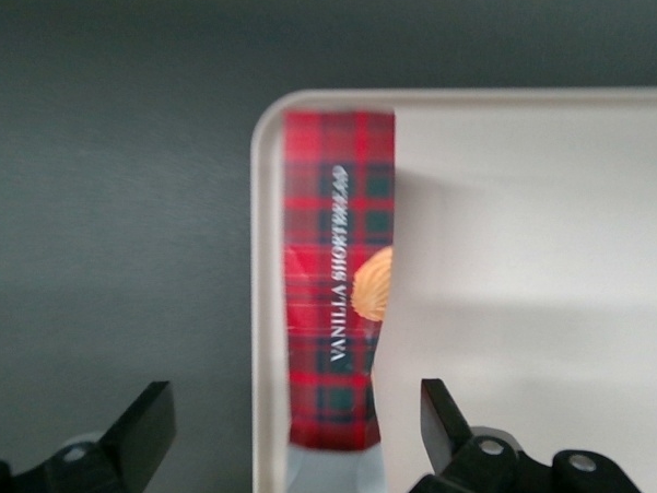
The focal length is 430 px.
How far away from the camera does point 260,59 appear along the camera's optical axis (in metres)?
0.25

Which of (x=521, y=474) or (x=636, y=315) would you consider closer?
(x=521, y=474)

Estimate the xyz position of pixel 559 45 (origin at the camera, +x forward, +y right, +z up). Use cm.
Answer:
(24.9, 13.6, 11.8)

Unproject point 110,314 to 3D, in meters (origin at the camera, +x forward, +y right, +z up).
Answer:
(0.252, -0.130, -0.041)

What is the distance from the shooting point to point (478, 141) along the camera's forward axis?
249 millimetres

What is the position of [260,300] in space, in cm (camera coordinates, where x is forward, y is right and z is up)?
(24.8, -4.0, -3.1)

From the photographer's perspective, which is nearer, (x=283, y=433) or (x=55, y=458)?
(x=55, y=458)

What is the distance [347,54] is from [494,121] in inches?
3.76

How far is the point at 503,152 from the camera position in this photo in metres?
0.25

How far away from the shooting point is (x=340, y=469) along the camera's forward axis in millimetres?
147

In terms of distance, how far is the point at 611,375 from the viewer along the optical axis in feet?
0.82

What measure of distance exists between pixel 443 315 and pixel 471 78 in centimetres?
14.0

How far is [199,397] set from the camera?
252mm

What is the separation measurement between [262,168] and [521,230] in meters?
0.16

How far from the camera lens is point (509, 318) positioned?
25.0cm

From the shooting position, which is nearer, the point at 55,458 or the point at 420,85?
the point at 55,458

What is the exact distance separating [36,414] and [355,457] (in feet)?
0.70

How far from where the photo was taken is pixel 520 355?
250 mm

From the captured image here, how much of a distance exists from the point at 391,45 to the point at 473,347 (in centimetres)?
18.4

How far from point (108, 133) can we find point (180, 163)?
0.05 metres

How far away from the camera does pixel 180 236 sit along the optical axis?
0.825ft
